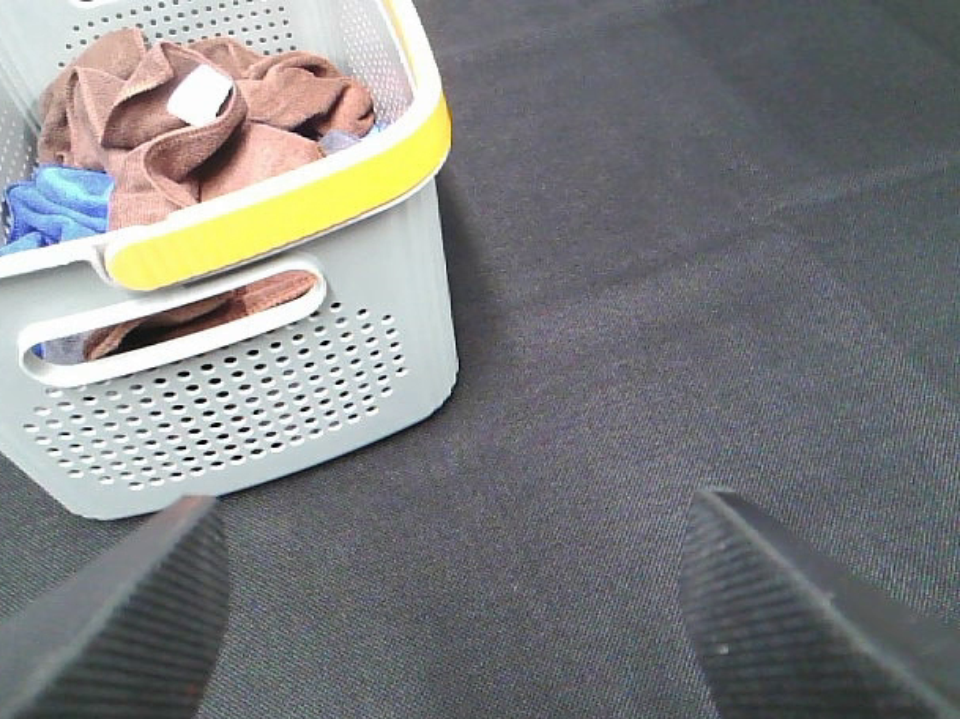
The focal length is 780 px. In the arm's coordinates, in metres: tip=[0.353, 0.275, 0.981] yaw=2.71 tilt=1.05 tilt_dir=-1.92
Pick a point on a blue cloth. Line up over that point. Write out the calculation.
Blue cloth: pixel (49, 210)
Where the gripper would land: below the image
Offset right in the image: about -0.264 m
Offset up in the image: about 0.310 m
Image right, in the arm's axes = (cos(yaw), sin(yaw)) = (cos(2.71), sin(2.71)) = (-0.908, 0.418)
Image up, in the arm's axes = (-sin(yaw), cos(yaw)) = (-0.418, -0.908)
Move = offset right * image right + offset up * image up = -0.264 * (-0.908, 0.418) + 0.310 * (-0.418, -0.908) = (0.110, -0.392) m
New position = tip + move = (0.353, 0.275) + (0.110, -0.392) = (0.463, -0.117) m
Length of the move = sqrt(0.110^2 + (-0.392)^2) = 0.407 m
Already lined up (within 0.02 m)? 0.407 >= 0.02, so no
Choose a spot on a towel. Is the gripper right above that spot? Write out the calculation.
Towel: pixel (186, 134)
Where the gripper would land: below the image
Offset right in the image: about -0.164 m
Offset up in the image: about 0.314 m
Image right, in the arm's axes = (cos(yaw), sin(yaw)) = (cos(2.71), sin(2.71)) = (-0.908, 0.418)
Image up, in the arm's axes = (-sin(yaw), cos(yaw)) = (-0.418, -0.908)
Move = offset right * image right + offset up * image up = -0.164 * (-0.908, 0.418) + 0.314 * (-0.418, -0.908) = (0.018, -0.354) m
New position = tip + move = (0.353, 0.275) + (0.018, -0.354) = (0.371, -0.079) m
Length of the move = sqrt(0.018^2 + (-0.354)^2) = 0.354 m
Lined up (within 0.02 m)? 0.354 >= 0.02, so no
